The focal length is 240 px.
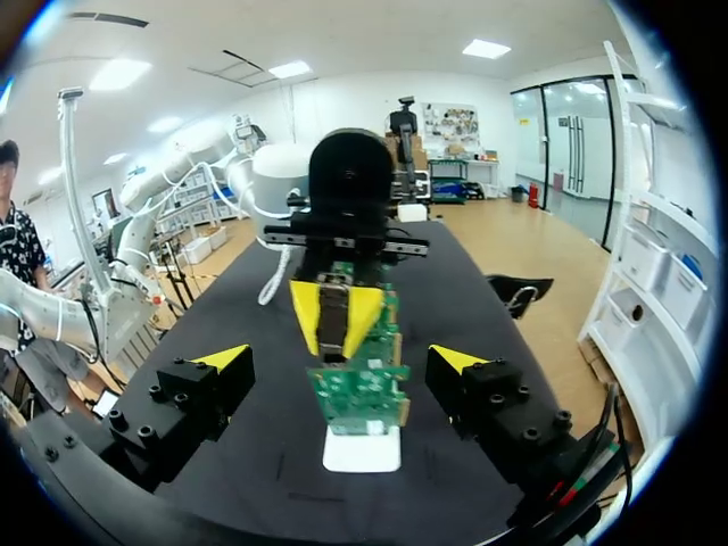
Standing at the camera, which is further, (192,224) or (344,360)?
(192,224)

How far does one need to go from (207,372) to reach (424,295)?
0.423 meters

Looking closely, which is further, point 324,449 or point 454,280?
point 454,280

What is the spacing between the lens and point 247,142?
12.675ft

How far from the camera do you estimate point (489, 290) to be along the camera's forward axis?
0.418 metres

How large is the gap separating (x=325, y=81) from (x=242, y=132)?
1.836 m

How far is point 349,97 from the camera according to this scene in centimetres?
344.5

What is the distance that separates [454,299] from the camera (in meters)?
0.415

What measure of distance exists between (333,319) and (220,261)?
3046 mm

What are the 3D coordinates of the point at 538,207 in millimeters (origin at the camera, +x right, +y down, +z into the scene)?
(3357, -1024, 3176)

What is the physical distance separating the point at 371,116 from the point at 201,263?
3.568m

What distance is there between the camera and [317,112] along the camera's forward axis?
362.8 centimetres

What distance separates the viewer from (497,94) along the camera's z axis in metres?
3.004

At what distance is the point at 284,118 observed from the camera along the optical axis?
3.719 m

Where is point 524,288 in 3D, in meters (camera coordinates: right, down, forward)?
(0.652, 0.085, 0.712)

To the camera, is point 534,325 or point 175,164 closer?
point 175,164

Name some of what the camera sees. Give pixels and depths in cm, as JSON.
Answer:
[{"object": "green board", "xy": [362, 393], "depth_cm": 15.3}, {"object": "module", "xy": [332, 322], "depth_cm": 13.7}, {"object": "stand", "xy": [362, 449], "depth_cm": 19.9}]

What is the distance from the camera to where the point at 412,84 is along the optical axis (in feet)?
10.505
